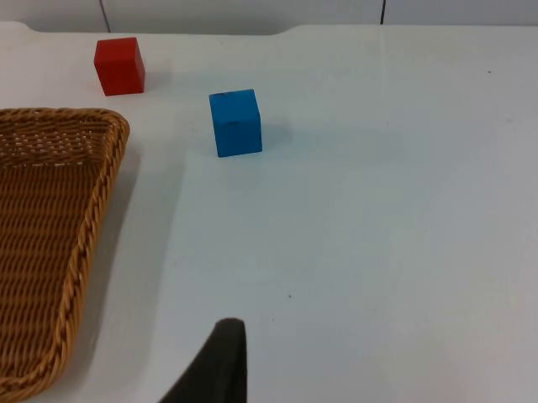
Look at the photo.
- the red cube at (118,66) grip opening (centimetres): 5.7
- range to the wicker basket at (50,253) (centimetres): 47.2
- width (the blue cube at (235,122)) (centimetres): 5.0
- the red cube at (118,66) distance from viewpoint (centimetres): 61.5
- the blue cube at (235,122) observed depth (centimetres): 52.6
